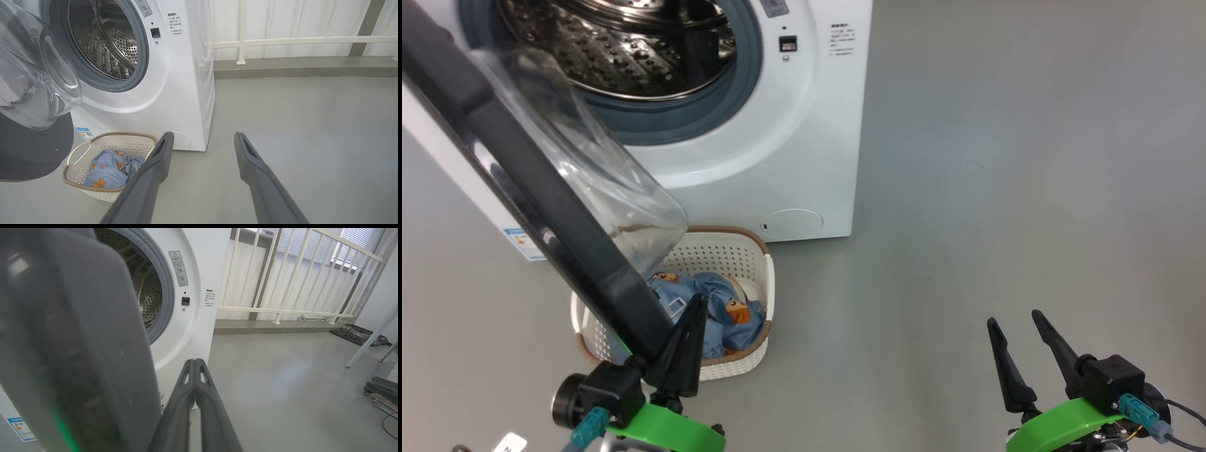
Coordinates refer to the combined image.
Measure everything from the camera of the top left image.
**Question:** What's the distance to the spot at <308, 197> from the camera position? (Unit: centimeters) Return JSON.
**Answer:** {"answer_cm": 45.3}

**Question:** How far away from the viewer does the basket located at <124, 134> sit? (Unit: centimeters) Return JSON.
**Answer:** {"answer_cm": 60.9}

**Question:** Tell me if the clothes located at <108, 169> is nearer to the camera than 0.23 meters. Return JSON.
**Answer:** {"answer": false}

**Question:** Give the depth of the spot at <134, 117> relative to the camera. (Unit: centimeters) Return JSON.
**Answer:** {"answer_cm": 56.9}

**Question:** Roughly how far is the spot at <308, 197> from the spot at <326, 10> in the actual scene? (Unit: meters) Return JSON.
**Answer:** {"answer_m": 1.100}

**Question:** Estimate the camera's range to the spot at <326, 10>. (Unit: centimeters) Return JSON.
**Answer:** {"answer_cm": 92.4}

